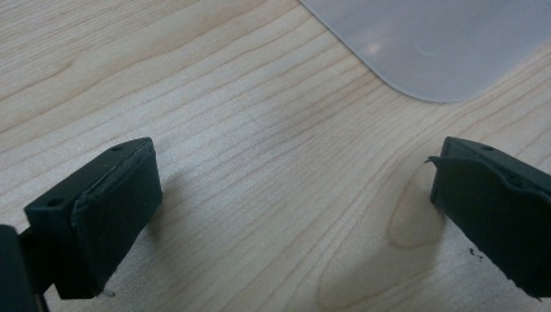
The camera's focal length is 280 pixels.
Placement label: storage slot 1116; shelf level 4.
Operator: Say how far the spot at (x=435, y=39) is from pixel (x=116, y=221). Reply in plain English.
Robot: I'd say 5.5 inches.
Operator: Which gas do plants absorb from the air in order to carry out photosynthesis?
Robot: Plants absorb carbon dioxide for photosynthesis.
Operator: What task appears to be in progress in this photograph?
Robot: The gripper is held open above the table, but no specific task is evident.
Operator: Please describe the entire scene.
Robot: Two dark gripper fingers enter from the left and right edges above a light wood-grain surface. A smooth, greyish, flat-looking item with a rounded corner extends into view at the top right. The area between the fingers is empty.
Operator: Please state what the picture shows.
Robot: The picture shows two dark gripper fingers over a pale wood-grain tabletop, with part of a grey, rounded-corner item at the upper right.
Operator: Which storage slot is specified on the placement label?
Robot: Storage slot 1116.
